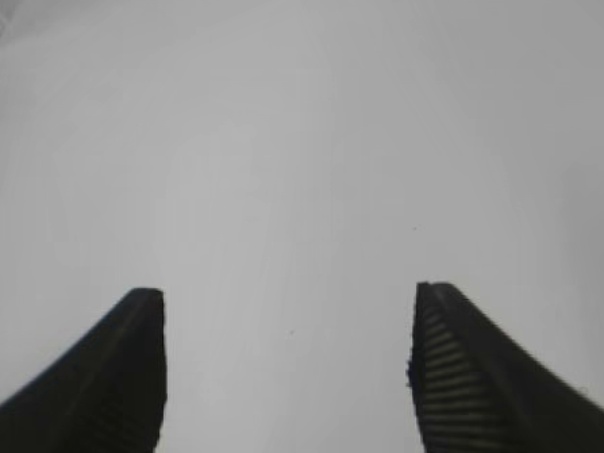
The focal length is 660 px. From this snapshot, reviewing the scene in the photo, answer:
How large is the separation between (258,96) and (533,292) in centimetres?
24.1

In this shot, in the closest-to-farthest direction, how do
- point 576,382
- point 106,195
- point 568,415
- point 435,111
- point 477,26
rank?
point 568,415
point 576,382
point 106,195
point 435,111
point 477,26

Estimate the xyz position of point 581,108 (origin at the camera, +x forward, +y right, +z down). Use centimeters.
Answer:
(50.7, 21.4, -9.0)

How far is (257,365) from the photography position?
37.6 cm

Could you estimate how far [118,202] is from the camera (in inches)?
17.27

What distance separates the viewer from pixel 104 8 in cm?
55.5

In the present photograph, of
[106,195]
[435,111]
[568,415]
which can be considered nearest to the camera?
[568,415]

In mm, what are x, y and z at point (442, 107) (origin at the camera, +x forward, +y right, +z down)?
(503, 107, -91)

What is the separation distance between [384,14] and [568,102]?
169 mm

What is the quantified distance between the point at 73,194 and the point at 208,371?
0.158 m

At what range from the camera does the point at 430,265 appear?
420 mm

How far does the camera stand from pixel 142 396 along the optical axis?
103mm

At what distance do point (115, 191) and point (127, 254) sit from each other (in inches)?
2.08

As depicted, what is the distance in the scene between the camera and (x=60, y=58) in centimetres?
51.8

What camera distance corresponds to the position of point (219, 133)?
478 millimetres

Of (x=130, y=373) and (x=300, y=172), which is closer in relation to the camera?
(x=130, y=373)

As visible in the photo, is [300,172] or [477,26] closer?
[300,172]

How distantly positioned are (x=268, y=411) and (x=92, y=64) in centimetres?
31.0

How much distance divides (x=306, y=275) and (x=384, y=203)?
0.256 ft

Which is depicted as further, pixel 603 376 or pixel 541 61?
pixel 541 61

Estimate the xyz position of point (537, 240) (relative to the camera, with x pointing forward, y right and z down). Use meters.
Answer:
(0.435, 0.153, 0.009)

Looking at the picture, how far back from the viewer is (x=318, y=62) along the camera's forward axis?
52.8cm

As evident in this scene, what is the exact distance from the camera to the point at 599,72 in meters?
0.533
